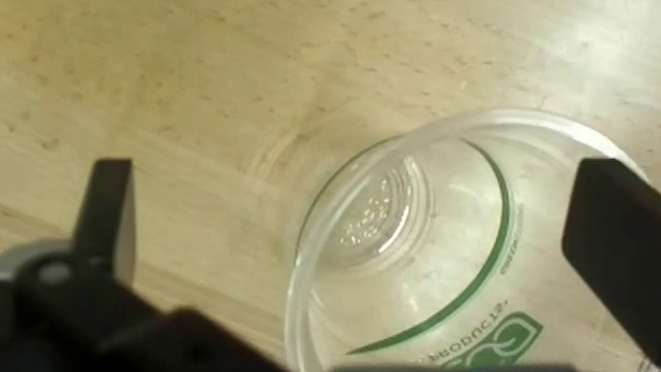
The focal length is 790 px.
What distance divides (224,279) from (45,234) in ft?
0.216

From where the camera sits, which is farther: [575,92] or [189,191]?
[575,92]

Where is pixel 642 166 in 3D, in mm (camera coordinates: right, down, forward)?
(119, -8, 325)

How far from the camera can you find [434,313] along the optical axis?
31.2 cm

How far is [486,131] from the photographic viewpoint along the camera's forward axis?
30.1 centimetres

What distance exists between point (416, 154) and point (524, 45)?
0.183 ft

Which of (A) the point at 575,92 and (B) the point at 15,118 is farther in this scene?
(A) the point at 575,92

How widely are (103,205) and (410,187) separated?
18.0 centimetres

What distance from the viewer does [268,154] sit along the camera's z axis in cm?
27.8

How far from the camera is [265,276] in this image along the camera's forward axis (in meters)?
0.288

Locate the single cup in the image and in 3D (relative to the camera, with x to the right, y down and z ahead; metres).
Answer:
(441,256), at (0.041, 0.027, 0.307)

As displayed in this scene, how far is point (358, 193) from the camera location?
291 mm

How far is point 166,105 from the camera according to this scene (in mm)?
263

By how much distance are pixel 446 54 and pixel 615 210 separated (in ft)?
0.484

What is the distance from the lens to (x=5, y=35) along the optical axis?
0.243 metres

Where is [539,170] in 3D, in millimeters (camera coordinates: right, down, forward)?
(78, -6, 311)

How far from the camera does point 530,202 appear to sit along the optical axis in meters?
0.314

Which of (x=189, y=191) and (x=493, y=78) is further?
(x=493, y=78)
